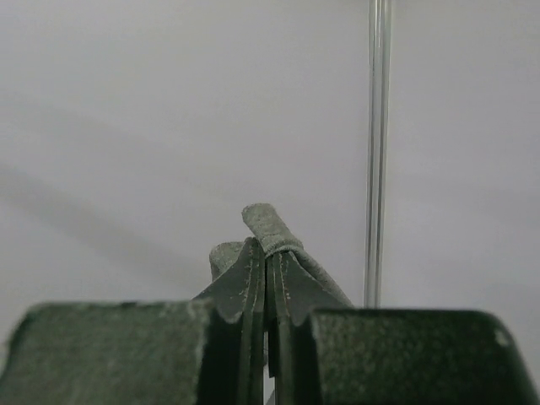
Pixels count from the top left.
[INFO] the cloth at (272,226) depth from viewpoint: 13.4 cm.
[INFO] estimated depth of the point at (346,13): 64.8 cm.
[INFO] greater camera distance (the metal post at (376,152), the point at (111,74)): The metal post at (376,152).
[INFO] the point at (489,237) or the point at (321,159) in front: The point at (489,237).
